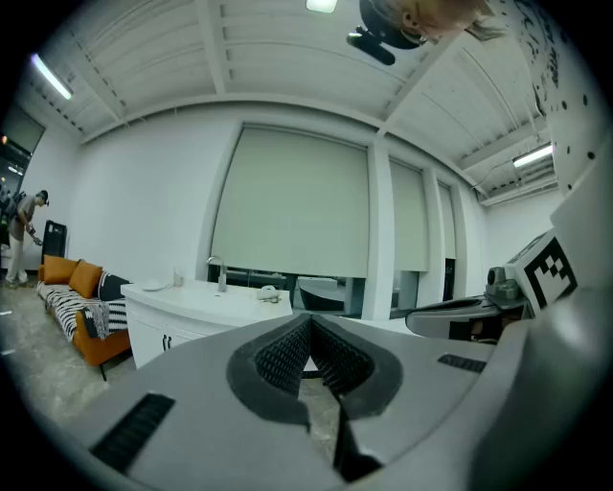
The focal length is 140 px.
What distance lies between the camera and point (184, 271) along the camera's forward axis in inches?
37.04

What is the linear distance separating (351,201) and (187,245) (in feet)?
5.28

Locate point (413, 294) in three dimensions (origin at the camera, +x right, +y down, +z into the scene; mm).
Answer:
(1524, 750, 1769)

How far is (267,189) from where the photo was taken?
4.353 ft

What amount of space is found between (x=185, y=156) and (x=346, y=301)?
96.24 inches

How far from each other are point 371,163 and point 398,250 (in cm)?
109.6

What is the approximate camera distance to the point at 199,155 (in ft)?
3.47

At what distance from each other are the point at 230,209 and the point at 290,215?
1.887 ft

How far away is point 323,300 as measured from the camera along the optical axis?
185.1 centimetres

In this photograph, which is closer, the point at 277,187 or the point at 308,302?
the point at 277,187

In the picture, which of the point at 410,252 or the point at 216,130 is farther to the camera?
the point at 410,252

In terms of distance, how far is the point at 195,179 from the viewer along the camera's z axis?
3.392 ft

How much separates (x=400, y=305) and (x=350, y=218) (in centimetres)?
150.0

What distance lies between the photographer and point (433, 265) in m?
1.57

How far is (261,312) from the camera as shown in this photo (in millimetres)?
742

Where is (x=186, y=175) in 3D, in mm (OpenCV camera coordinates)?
(-1120, -628, 1017)

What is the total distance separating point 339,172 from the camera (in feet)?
4.94

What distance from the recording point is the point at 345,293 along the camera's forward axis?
1828mm

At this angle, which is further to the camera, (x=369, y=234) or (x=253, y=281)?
(x=253, y=281)

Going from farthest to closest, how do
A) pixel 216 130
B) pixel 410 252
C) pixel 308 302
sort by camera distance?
pixel 308 302 → pixel 410 252 → pixel 216 130

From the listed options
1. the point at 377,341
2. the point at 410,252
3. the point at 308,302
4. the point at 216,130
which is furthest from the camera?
the point at 308,302

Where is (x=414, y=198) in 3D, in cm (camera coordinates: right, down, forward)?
(145.8, -61.4, 168.9)

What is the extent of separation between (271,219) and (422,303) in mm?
2232
